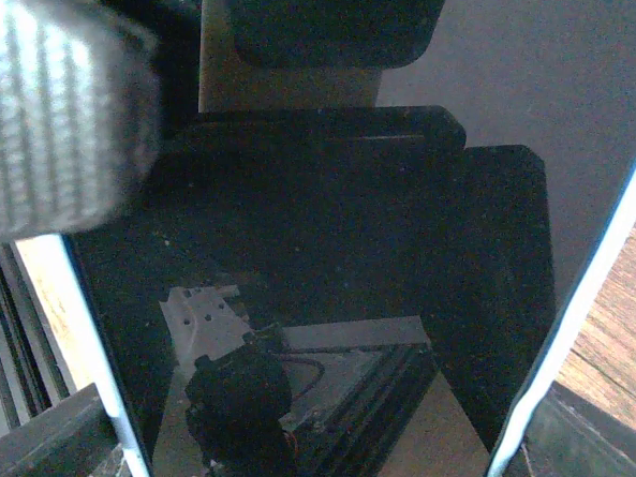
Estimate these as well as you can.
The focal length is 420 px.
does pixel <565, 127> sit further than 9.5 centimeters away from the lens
No.
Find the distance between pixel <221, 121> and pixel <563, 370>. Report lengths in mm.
293 millimeters.
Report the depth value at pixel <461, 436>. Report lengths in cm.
8.0 centimeters.
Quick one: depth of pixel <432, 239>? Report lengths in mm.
63 millimeters.
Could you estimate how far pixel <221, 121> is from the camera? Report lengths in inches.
2.0 inches.
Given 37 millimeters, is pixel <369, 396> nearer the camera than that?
No.
